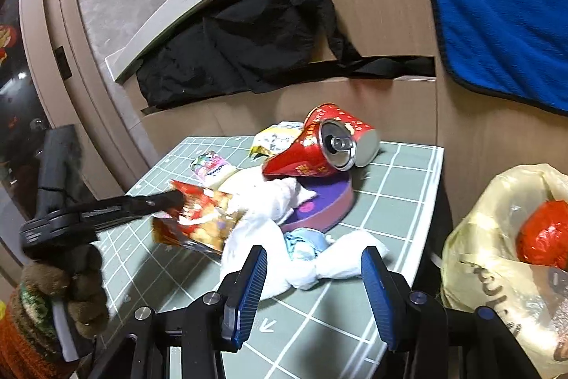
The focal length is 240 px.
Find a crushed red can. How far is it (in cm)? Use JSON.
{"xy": [324, 150], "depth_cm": 22.1}
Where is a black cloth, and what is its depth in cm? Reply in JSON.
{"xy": [251, 40], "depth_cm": 31.5}
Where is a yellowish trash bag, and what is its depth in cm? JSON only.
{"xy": [511, 282], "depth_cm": 12.9}
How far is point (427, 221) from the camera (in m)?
0.217
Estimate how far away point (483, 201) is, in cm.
20.4
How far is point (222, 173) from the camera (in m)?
0.348
